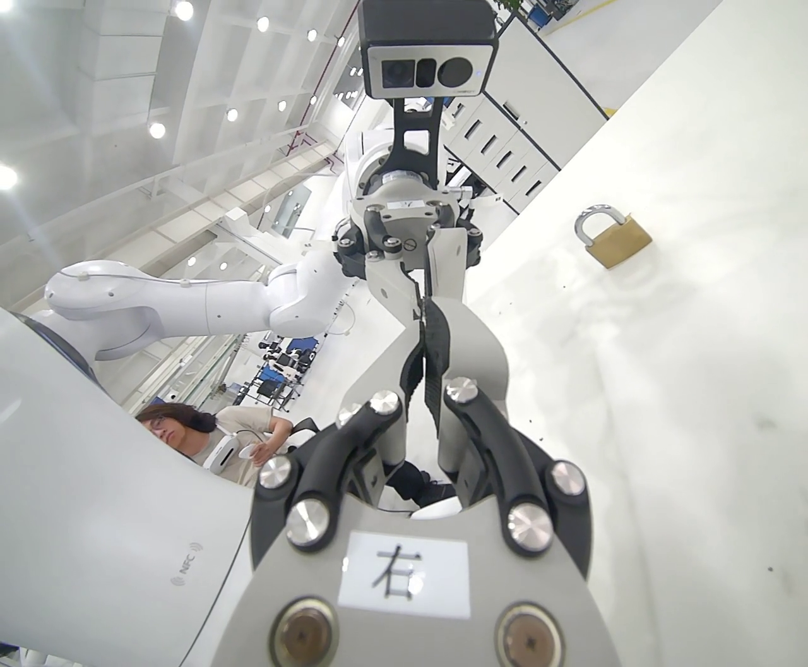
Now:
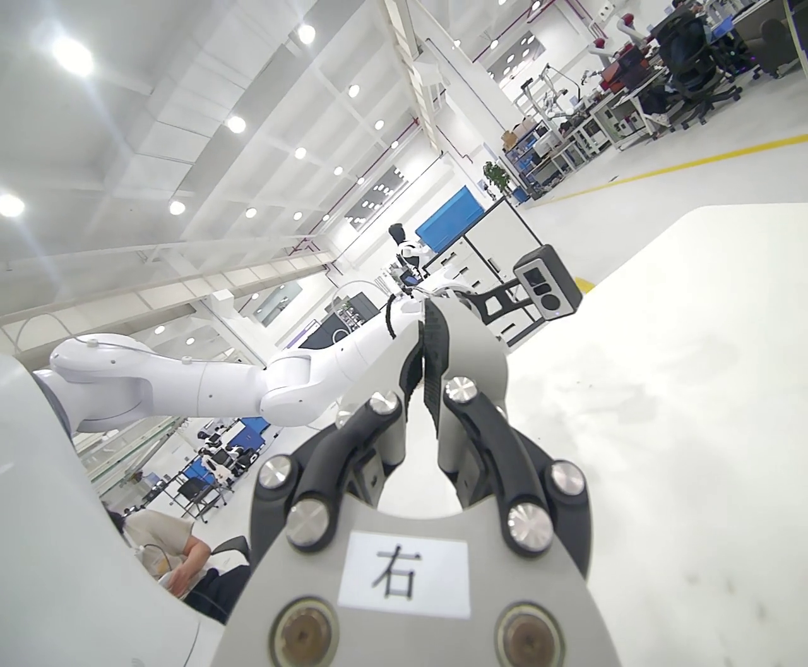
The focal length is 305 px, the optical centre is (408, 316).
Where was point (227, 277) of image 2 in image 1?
[233, 194]
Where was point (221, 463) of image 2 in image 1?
[286, 364]
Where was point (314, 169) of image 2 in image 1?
[284, 41]
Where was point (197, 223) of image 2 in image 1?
[184, 141]
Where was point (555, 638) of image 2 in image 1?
on the gripper
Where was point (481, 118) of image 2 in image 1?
out of view
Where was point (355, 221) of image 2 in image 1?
[347, 97]
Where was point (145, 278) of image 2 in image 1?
[157, 215]
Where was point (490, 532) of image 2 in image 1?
on the gripper
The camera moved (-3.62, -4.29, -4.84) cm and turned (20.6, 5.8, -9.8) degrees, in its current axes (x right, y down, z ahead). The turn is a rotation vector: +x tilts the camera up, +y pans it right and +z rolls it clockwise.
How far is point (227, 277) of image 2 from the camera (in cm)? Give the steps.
In image 1: (233, 194)
Lens distortion: small
Corrected for the turn = (233, 194) rotated by (-20.6, -5.8, 9.8) degrees = (222, 277)
Parallax in x = 222 - 227 = -5 px, too small to triangulate
Depth by eye ≈ 496.2 cm
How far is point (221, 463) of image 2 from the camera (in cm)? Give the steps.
In image 1: (286, 364)
Lens distortion: too large to triangulate
Depth by eye ≈ 405.8 cm
